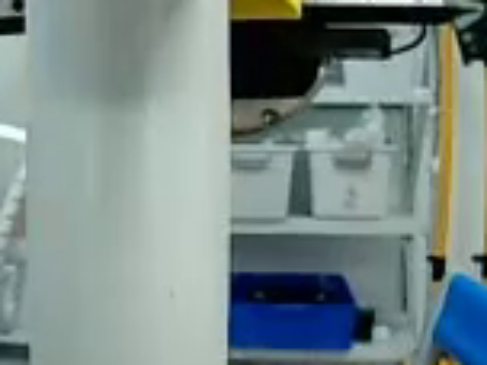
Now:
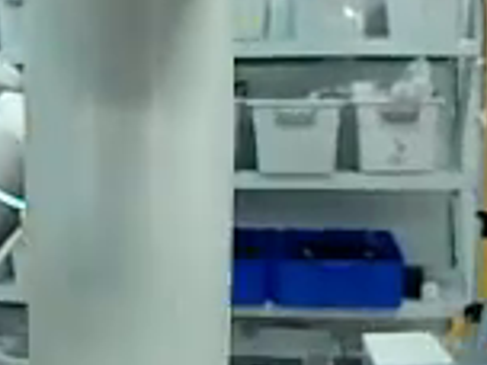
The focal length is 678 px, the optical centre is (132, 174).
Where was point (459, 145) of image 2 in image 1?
[412, 192]
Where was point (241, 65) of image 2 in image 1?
hidden
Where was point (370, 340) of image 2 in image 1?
out of view
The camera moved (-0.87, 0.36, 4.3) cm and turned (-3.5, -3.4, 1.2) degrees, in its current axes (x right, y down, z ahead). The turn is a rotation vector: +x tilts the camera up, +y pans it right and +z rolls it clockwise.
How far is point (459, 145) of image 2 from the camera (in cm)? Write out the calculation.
Match in image 1: (412, 192)
Lens distortion: too large to triangulate
Estimated depth ≈ 231.5 cm
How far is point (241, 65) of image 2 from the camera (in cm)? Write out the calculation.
Match in image 1: hidden, so can't triangulate
Estimated depth ≈ 251.1 cm
